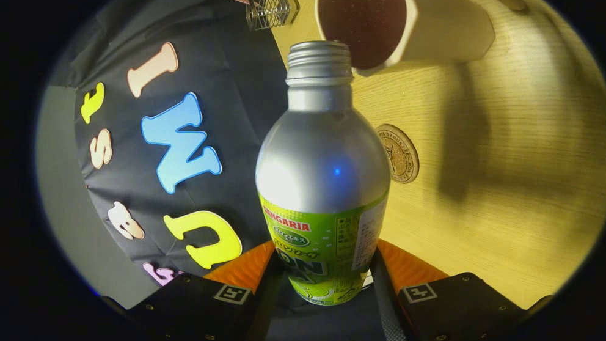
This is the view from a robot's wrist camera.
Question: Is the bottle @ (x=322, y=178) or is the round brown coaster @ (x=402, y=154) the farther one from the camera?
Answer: The round brown coaster

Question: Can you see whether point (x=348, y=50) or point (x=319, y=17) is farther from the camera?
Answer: Point (x=319, y=17)

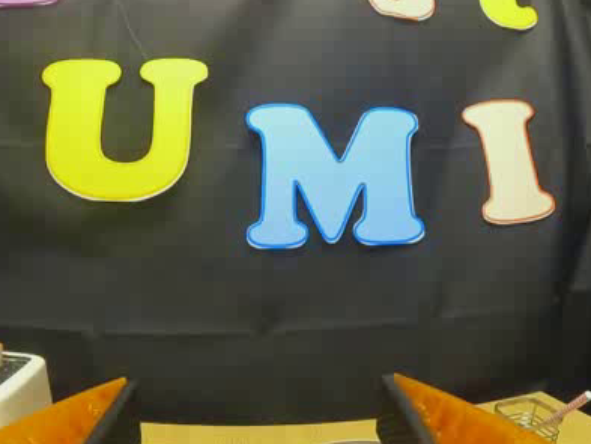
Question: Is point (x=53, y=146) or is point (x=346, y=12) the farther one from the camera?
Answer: Point (x=346, y=12)

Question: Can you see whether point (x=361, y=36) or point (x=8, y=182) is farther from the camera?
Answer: Point (x=361, y=36)

